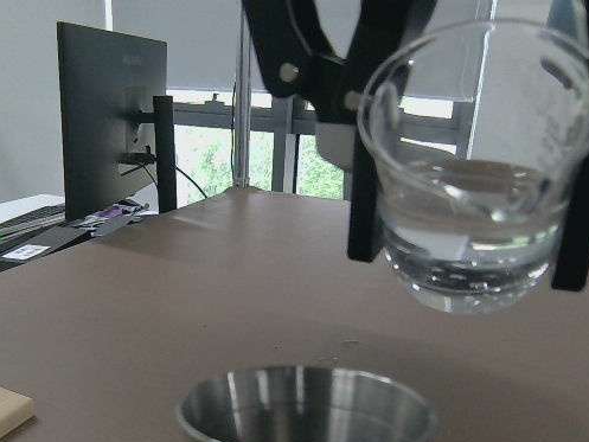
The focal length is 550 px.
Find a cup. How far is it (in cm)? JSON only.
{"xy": [480, 117], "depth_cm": 11.4}
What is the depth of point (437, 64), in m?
0.116
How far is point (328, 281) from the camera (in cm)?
80.8
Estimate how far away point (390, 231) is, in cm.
13.4
